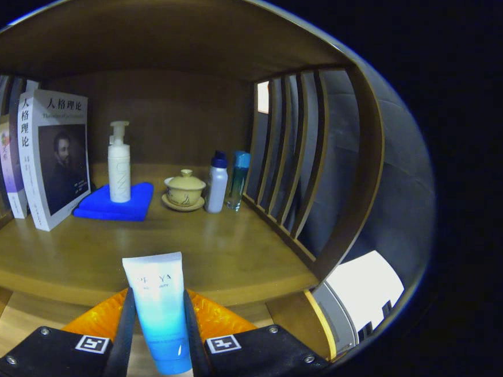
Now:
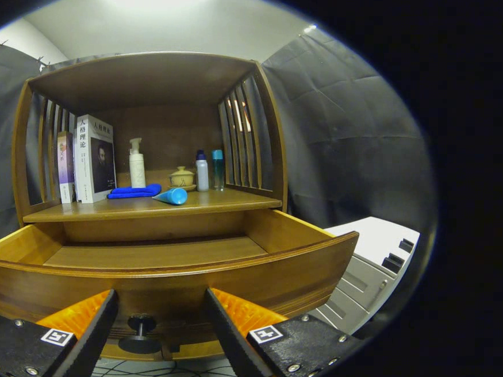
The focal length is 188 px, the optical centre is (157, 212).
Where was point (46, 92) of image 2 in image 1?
out of view
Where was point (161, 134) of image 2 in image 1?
[163, 111]
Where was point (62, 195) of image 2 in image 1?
[13, 208]
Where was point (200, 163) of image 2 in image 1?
[217, 173]
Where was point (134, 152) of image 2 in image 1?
[117, 142]
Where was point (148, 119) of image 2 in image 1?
[146, 87]
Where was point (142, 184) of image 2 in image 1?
[125, 193]
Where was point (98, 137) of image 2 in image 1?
[54, 122]
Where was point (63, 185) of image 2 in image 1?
[12, 194]
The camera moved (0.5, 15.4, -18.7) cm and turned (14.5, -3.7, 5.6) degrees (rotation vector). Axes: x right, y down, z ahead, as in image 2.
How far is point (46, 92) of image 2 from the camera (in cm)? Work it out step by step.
In image 1: out of view, so can't triangulate
Estimated depth ≈ 34.1 cm
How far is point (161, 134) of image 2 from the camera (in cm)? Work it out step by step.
In image 1: (163, 111)
Lens distortion: too large to triangulate
Estimated depth ≈ 62.4 cm
